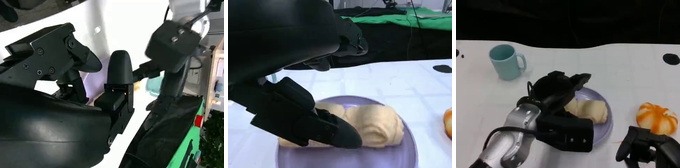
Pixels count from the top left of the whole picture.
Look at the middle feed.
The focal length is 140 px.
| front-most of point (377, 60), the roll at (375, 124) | the roll at (375, 124) |
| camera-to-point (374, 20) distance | 71.1 centimeters |
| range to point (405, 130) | 20.3 centimeters |
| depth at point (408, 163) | 17.3 centimeters |
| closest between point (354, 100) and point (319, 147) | point (319, 147) |
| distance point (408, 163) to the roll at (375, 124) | 6.3 centimeters |
